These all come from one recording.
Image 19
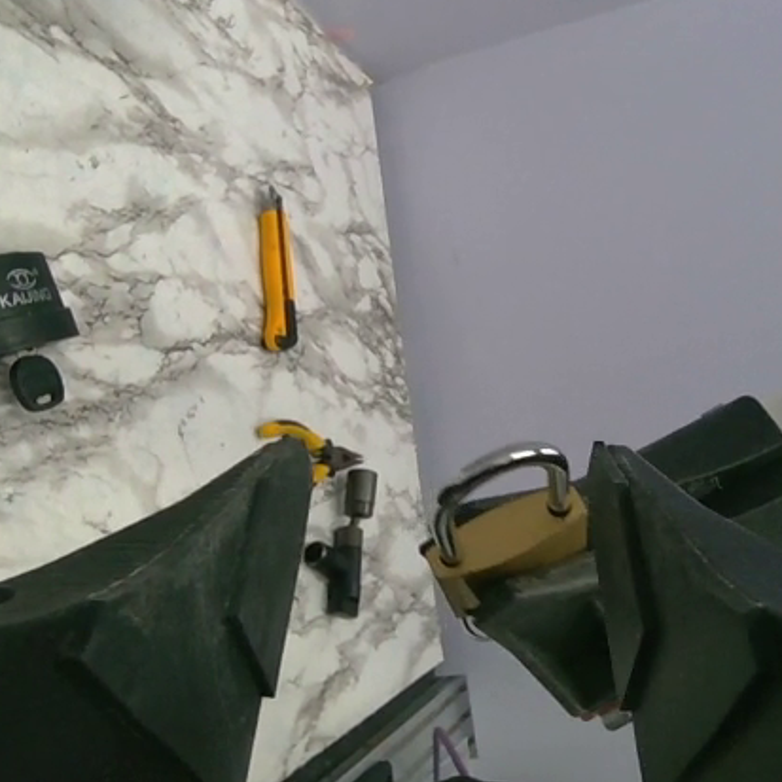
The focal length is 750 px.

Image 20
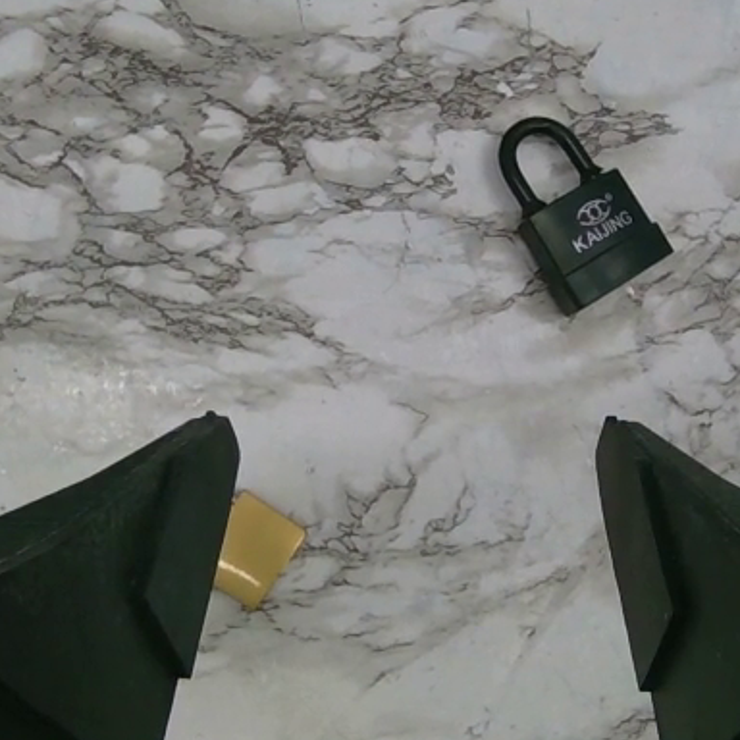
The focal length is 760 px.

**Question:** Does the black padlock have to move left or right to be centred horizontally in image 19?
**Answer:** right

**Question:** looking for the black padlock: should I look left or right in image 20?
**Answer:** right

